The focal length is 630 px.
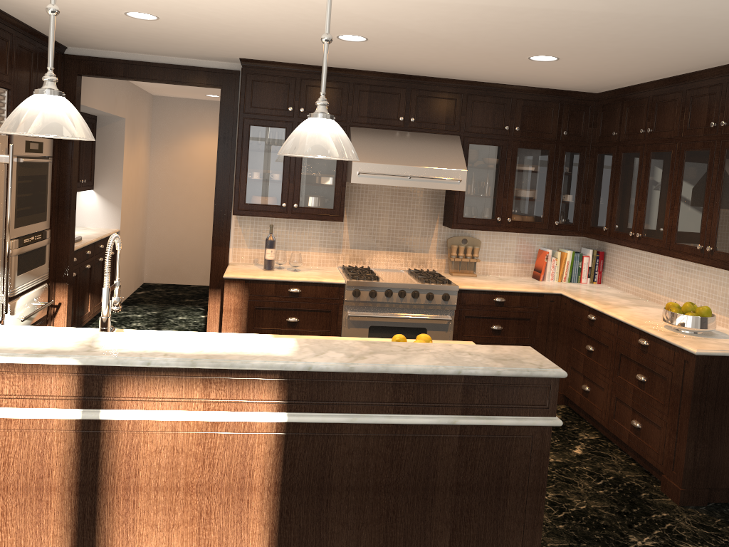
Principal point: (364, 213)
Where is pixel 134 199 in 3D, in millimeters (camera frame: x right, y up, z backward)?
(-2862, 187, -7836)

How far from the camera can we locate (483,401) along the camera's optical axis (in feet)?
7.59

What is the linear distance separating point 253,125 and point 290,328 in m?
1.64

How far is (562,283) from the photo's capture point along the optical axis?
5607 millimetres

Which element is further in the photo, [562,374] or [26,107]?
[562,374]

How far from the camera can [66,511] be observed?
2129 mm

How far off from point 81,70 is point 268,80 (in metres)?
1.54

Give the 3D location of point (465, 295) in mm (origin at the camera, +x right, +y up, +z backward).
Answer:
(817, -658, -5096)

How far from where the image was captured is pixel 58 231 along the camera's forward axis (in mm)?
5181

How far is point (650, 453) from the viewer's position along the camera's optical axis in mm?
3918

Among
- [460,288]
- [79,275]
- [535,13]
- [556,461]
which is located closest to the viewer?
[535,13]

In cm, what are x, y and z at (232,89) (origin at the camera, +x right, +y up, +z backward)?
(-111, 105, -529)

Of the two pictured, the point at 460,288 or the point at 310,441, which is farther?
the point at 460,288

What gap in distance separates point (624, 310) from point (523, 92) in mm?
1986

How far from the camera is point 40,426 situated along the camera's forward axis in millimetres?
2086

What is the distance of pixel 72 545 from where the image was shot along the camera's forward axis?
214 centimetres

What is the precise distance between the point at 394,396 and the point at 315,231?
331 centimetres

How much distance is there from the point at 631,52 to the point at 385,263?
272 cm

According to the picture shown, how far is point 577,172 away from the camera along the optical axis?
5487 mm

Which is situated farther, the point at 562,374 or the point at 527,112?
the point at 527,112

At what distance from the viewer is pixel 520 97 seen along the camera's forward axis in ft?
17.6

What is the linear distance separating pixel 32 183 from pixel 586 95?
448 cm

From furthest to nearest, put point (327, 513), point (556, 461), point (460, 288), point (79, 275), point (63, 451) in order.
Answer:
point (79, 275) > point (460, 288) > point (556, 461) > point (327, 513) > point (63, 451)
